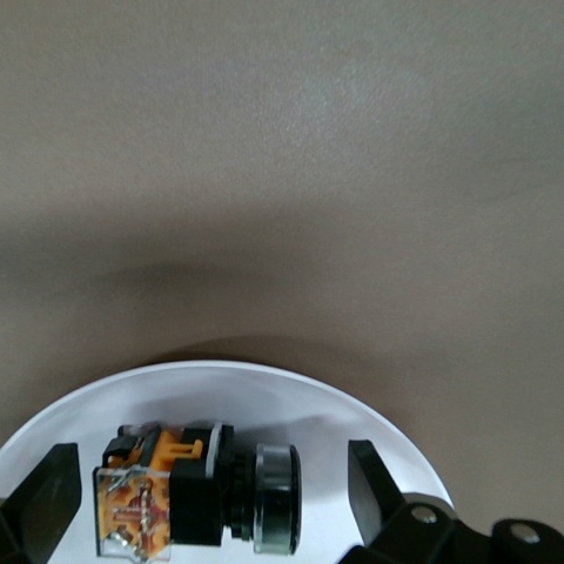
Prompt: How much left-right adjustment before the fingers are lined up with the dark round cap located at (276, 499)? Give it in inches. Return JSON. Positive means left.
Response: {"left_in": -0.8}

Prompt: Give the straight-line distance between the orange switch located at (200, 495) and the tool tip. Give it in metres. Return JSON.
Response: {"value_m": 0.020}

